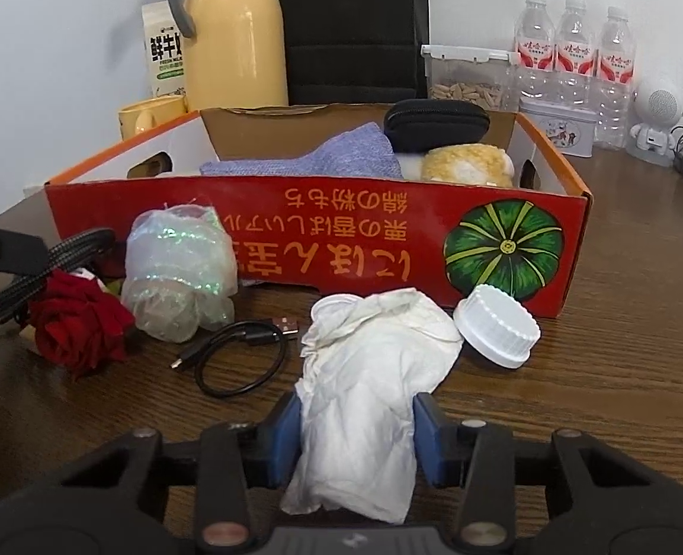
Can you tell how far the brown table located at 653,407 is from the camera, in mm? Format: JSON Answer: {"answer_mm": 156}
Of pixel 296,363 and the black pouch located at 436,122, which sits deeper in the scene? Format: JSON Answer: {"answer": "black pouch located at 436,122"}
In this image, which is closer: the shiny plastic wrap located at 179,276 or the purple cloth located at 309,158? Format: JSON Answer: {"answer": "shiny plastic wrap"}
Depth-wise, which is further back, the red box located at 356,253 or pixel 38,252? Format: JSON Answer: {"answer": "red box located at 356,253"}
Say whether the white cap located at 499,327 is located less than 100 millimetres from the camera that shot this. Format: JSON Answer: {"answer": false}
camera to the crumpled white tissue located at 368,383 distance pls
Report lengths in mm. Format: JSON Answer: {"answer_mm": 132}
